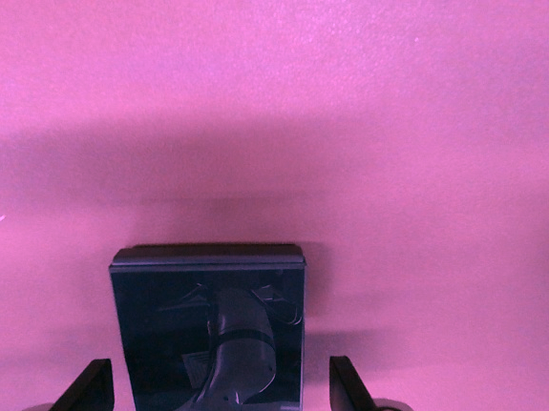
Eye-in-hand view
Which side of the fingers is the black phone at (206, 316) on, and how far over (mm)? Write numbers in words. four millimetres to the left
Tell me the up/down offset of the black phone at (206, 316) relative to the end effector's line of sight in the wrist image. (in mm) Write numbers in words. thirty-one millimetres up
